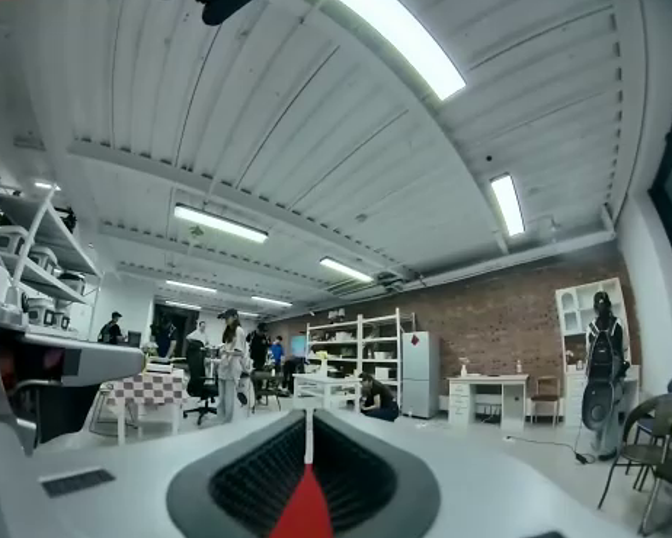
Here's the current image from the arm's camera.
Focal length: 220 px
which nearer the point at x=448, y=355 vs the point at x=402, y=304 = point at x=448, y=355
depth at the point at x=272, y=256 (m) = 4.20
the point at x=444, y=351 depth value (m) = 3.79
